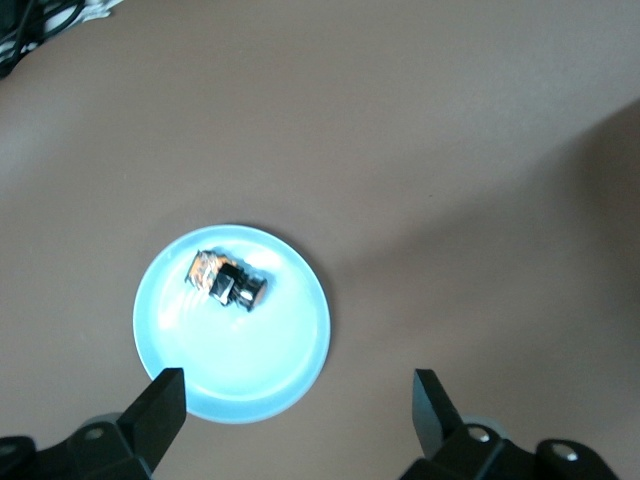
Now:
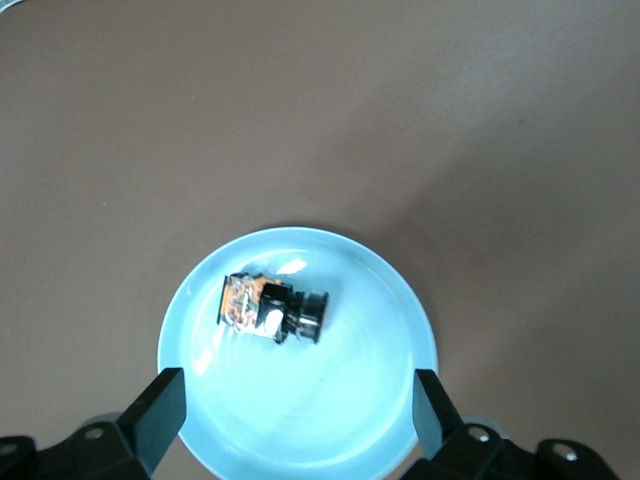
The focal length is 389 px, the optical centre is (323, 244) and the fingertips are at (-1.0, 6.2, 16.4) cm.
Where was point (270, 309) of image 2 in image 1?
[223, 281]
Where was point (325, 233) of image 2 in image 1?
[274, 238]
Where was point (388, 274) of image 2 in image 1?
[309, 276]
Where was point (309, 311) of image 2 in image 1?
[249, 288]
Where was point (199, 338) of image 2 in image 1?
[169, 290]
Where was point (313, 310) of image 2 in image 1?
[252, 288]
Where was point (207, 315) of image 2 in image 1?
[179, 274]
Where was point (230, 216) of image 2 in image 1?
[213, 208]
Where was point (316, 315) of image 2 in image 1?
[253, 292]
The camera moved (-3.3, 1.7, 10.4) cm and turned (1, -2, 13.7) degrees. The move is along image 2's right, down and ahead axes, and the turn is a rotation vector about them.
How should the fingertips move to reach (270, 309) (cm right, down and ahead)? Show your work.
Same point in image 1: (223, 281)
Lens distortion: small
Without the rotation = (223, 281) rotated by (-1, 2, -13.7) degrees = (249, 308)
Shift in x = 249 − 270 = -21 px
Pixels from centre = 249 − 323 = -74 px
Depth = (focal length × move right − pixels from centre × move ahead) ÷ shift = (389 × (-3.3) − (-74) × 10.4) ÷ (-21) = (-1283.7 − (-769.6)) ÷ (-21) = -514.1 ÷ (-21) = 24.5 cm
Right of the camera = (x − centre x) × depth ÷ focal length = (270 − 323) × 24.5 ÷ 389 = -3.3 cm
Down from the camera = (y − centre y) × depth ÷ focal length = (309 − 244) × 24.5 ÷ 389 = 4.1 cm
From the fingertips = (right, down, depth) − fingertips = (-3.3, 4.1, 24.5) − (-1.0, 6.2, 16.4) = (-2.3, -2.1, 8.1) cm
Would the fingertips close on that exact spot? no
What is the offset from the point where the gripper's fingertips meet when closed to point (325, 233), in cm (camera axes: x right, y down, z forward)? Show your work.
Same point in image 1: (274, 238)
Lens distortion: small
Without the rotation = (274, 238) rotated by (-1, 2, -13.7) degrees = (288, 255)
Shift in x = 288 − 325 = -37 px
Pixels from centre = 288 − 323 = -35 px
Depth = (focal length × move right − pixels from centre × move ahead) ÷ shift = (389 × (-3.3) − (-35) × 10.4) ÷ (-37) = (-1283.7 − (-364)) ÷ (-37) = -919.7 ÷ (-37) = 24.9 cm
Right of the camera = (x − centre x) × depth ÷ focal length = (325 − 323) × 24.9 ÷ 389 = 0.1 cm
Down from the camera = (y − centre y) × depth ÷ focal length = (233 − 244) × 24.9 ÷ 389 = -0.7 cm
From the fingertips = (right, down, depth) − fingertips = (0.1, -0.7, 24.9) − (-1.0, 6.2, 16.4) = (1.1, -6.9, 8.5) cm
Would the fingertips close on that exact spot? no
